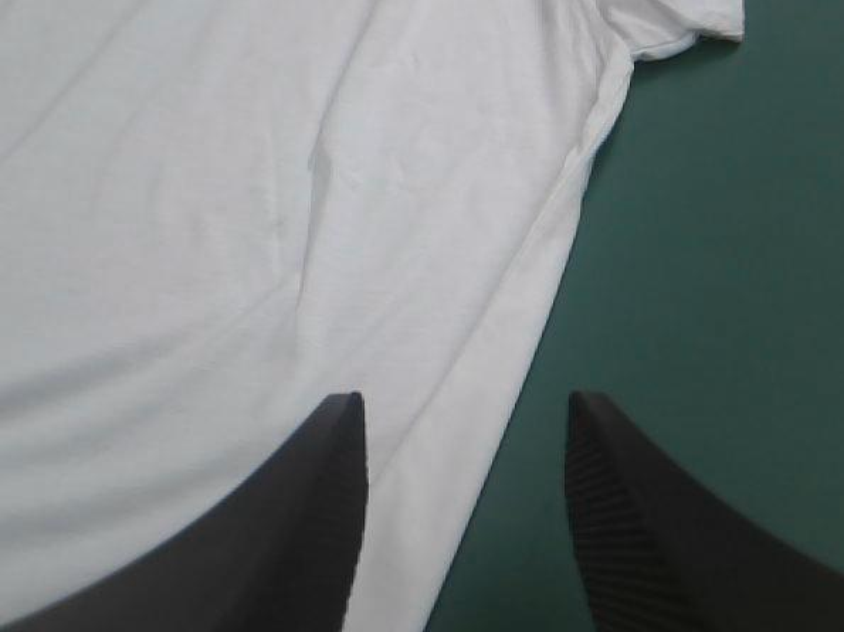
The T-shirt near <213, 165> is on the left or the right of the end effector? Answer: left
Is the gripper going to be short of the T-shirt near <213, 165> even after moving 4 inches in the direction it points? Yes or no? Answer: Yes.
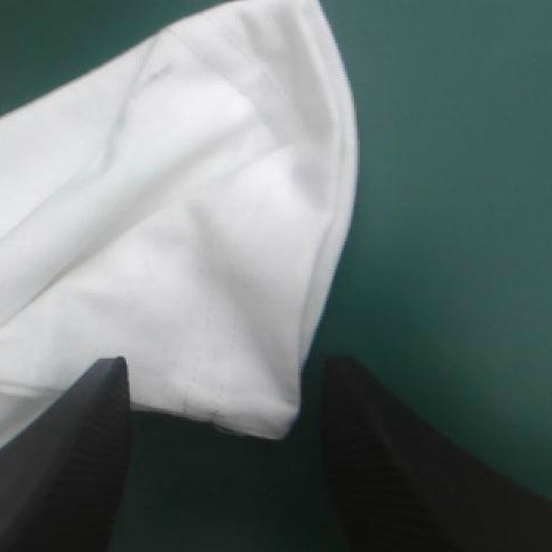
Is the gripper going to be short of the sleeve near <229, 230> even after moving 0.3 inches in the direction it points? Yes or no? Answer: Yes.
